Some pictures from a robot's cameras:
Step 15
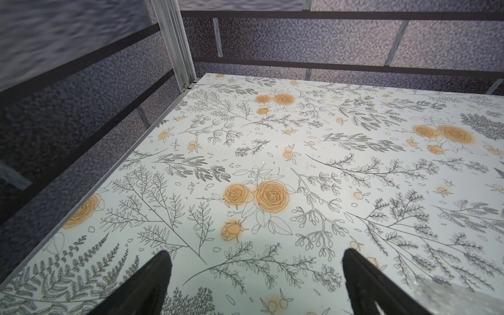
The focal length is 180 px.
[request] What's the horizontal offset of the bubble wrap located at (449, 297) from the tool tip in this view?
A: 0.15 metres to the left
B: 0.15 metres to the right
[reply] B
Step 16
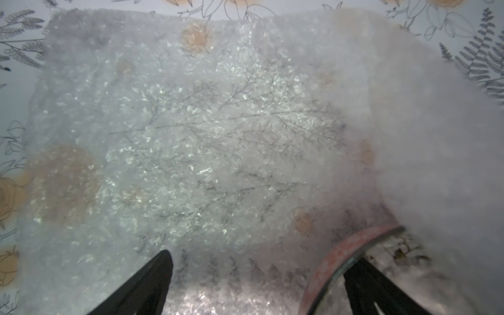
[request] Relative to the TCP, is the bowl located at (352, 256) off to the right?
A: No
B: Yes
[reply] B
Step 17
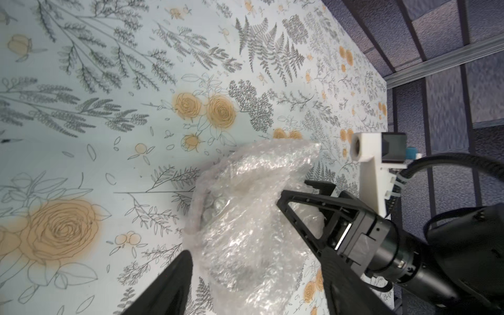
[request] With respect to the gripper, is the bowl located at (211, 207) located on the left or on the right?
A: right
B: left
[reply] B
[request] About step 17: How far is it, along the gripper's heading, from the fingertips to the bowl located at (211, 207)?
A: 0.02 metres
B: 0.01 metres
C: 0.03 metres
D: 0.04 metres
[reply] D
